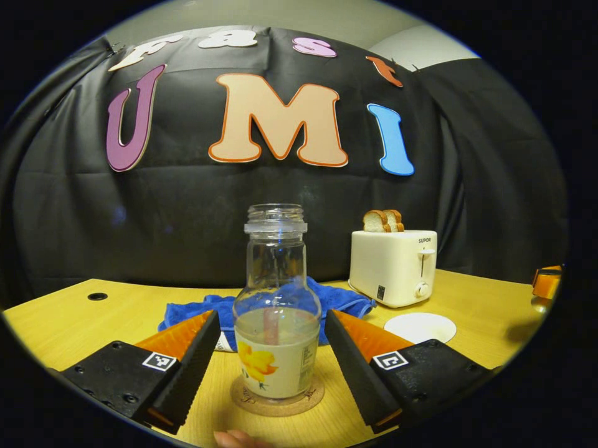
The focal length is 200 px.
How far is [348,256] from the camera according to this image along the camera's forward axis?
541 mm

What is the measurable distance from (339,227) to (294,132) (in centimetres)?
31.1

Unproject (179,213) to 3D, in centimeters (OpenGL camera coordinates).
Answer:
(-28.7, 3.2, -42.0)

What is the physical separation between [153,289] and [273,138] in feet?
1.760

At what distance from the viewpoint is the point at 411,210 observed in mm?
550

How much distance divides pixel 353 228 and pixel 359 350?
476mm

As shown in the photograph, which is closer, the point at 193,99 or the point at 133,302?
the point at 133,302

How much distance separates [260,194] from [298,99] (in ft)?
1.121

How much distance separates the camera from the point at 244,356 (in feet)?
0.353

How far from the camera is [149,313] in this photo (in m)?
0.258

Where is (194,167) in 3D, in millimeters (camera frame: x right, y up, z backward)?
(-250, 161, -417)

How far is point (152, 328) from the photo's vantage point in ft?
0.700

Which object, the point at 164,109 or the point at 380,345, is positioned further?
the point at 164,109

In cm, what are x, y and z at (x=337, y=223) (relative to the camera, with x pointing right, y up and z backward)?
(10.6, 0.1, -53.0)

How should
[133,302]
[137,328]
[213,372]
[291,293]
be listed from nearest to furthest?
[291,293] → [213,372] → [137,328] → [133,302]

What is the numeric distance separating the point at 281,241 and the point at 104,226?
0.572m

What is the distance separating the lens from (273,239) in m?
0.117

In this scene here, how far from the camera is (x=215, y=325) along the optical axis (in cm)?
12.1

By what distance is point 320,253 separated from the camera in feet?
1.721

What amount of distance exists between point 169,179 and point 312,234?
1.309ft

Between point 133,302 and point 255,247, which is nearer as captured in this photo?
point 255,247

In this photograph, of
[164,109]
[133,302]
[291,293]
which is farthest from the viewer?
[164,109]

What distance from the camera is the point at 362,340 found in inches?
3.85
